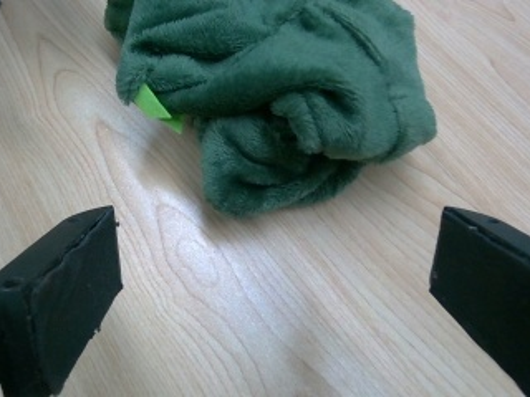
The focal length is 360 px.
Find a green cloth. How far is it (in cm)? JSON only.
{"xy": [290, 75], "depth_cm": 13.0}
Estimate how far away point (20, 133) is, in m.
0.175
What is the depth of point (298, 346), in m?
0.145
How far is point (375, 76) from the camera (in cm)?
14.9
